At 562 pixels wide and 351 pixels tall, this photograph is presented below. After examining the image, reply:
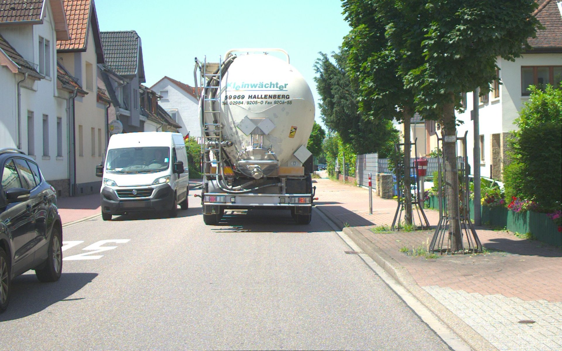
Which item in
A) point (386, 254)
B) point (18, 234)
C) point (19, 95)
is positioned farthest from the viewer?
point (19, 95)

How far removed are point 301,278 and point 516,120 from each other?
3099cm

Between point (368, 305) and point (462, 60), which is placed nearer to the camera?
point (368, 305)

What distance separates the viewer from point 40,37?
35.9m

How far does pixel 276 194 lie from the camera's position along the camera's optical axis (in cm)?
2102

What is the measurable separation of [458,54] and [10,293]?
6604 mm

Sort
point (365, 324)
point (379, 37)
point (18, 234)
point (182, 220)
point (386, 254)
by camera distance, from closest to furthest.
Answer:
point (365, 324) < point (18, 234) < point (386, 254) < point (379, 37) < point (182, 220)

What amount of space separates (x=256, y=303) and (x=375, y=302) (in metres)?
1.28

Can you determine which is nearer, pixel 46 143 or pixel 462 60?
pixel 462 60

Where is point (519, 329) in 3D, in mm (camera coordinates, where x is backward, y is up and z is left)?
(-8728, -1366, -2088)

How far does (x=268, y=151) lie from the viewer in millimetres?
20545

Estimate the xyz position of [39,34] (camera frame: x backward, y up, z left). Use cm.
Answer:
(-3591, 490, 857)

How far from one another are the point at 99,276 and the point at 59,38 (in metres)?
27.1

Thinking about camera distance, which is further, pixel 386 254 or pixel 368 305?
pixel 386 254

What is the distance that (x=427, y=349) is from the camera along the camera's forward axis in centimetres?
801

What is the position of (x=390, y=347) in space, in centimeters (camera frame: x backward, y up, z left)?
(-810, -141, -90)

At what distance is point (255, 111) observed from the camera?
20.6 metres

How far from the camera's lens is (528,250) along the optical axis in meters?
14.8

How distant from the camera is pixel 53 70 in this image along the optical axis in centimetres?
3779

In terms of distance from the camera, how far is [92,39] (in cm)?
4421

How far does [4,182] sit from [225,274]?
3.10 m

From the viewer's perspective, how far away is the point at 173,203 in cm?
2748

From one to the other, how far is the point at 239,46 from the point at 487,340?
13.9 meters
